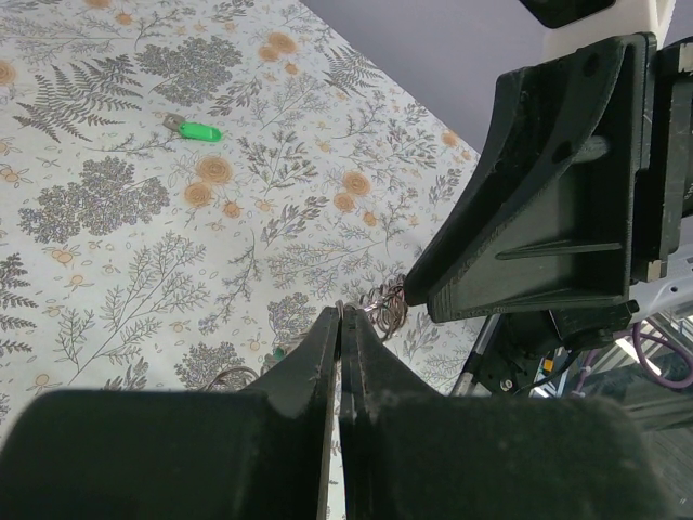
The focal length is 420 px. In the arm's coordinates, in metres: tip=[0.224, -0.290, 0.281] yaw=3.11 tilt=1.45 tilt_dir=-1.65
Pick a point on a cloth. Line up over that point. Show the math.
Cloth: at (167, 259)
Where the gripper would land: (214, 441)
Gap right in the picture ~ -0.073 m
Gap up in the picture ~ 0.162 m
Picture right, in the arm's axes = (cos(yaw), sin(yaw)) = (cos(3.11), sin(3.11)) = (-1.000, 0.032)
Picture up, in the arm's axes = (-sin(yaw), cos(yaw)) = (-0.032, -1.000)
Move = gap right * picture right + gap up * picture up = -0.073 * (-1.000, 0.032) + 0.162 * (-0.032, -1.000) = (0.068, -0.164) m
New position = tip + move = (0.224, -0.290) + (0.068, -0.164) = (0.292, -0.454) m
Length of the move = sqrt(0.068**2 + (-0.164)**2) = 0.178 m
Lined up before moving (within 0.02 m)? 0.178 >= 0.02, so no
